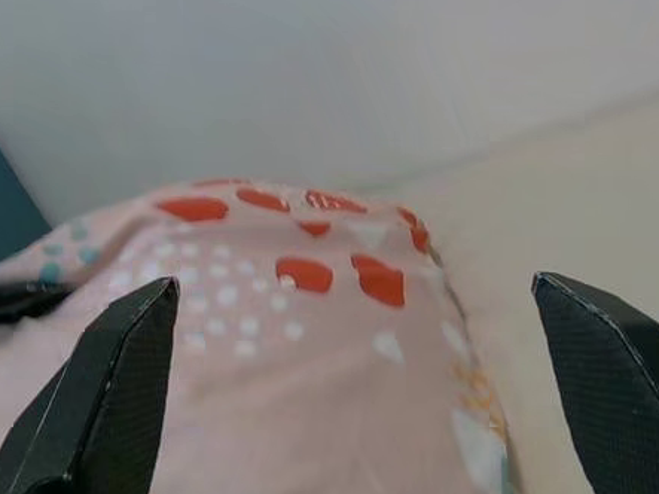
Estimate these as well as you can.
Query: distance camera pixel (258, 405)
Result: 0.351 metres or so.
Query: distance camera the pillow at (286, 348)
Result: 0.387 metres or so.
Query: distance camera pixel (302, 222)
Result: 0.521 metres or so.
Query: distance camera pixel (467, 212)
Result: 0.825 metres or so.
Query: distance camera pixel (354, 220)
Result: 0.572 metres or so.
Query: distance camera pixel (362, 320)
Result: 0.421 metres or so.
